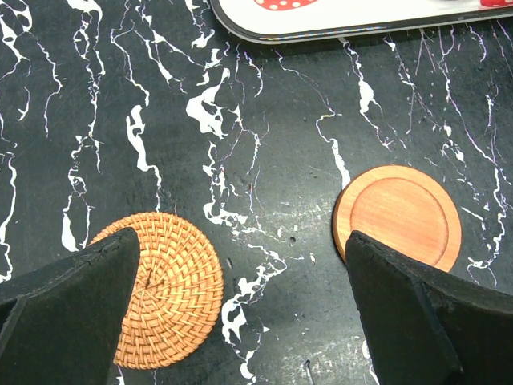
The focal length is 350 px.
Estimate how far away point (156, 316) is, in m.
0.220
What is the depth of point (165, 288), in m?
0.224
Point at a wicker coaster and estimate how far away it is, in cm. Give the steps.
Location: (176, 298)
Edges: (148, 212), (176, 361)
Apparent size = sqrt((176 - 148)**2 + (361 - 212)**2) = 152 px
Real size ~ 9.6 cm
Depth = focal length * real size / apparent size = 350 * 9.6 / 152 = 22.1 cm
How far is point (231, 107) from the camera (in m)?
0.262
